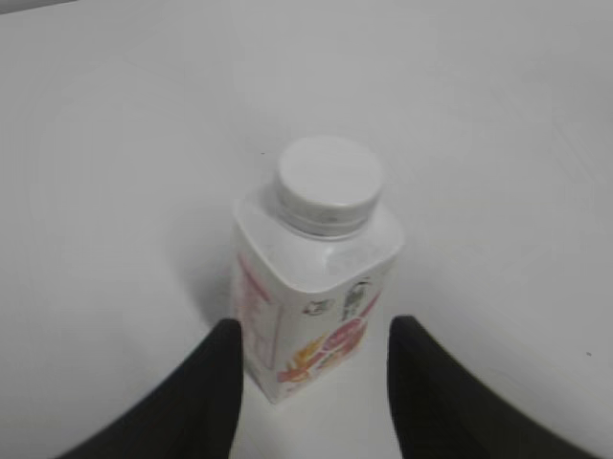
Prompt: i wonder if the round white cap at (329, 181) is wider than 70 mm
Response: No

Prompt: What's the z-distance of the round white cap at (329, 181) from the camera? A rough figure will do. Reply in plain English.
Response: The depth is 160 mm.

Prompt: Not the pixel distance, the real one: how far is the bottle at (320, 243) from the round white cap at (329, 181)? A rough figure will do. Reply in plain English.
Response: 22 mm

